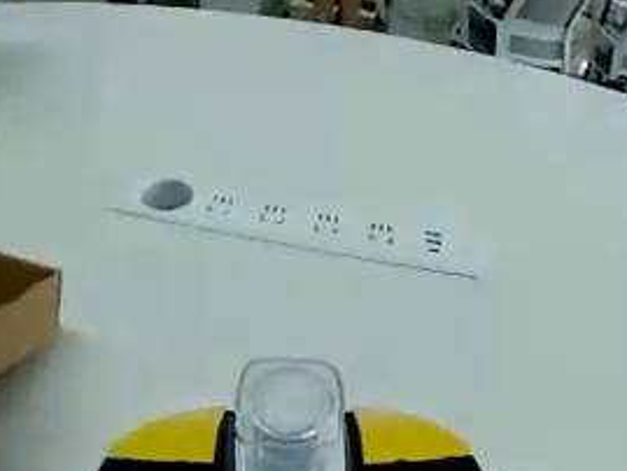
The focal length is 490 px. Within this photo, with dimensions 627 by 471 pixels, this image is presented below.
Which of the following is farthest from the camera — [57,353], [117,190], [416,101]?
[416,101]

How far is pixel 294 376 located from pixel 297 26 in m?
0.789

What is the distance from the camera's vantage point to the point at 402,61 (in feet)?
2.337

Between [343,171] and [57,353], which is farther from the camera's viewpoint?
[343,171]

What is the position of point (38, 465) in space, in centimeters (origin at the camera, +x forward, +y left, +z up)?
(19.5, 13.2, -11.6)

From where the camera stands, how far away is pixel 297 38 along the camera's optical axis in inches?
29.33

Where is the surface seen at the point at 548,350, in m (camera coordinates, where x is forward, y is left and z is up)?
(0.296, -0.157, -0.079)

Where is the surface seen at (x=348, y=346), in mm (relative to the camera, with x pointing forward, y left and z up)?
(286, -21, -66)

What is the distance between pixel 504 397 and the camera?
0.871 feet

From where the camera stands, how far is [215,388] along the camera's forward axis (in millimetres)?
252

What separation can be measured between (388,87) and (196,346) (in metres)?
0.457

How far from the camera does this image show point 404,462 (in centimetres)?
8.5

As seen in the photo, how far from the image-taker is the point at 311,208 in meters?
0.389

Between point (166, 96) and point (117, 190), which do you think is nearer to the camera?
point (117, 190)

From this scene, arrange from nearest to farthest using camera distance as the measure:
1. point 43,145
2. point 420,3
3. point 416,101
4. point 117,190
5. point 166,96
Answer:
point 117,190 → point 43,145 → point 166,96 → point 416,101 → point 420,3

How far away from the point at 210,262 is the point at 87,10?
2.450 feet

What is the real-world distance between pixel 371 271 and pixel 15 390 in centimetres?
24.1

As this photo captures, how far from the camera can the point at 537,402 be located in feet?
0.865

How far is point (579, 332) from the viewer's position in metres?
0.311

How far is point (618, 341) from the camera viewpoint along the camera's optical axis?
305 mm

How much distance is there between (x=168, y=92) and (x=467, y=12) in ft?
7.221

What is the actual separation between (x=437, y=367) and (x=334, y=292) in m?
0.083

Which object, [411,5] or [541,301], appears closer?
[541,301]
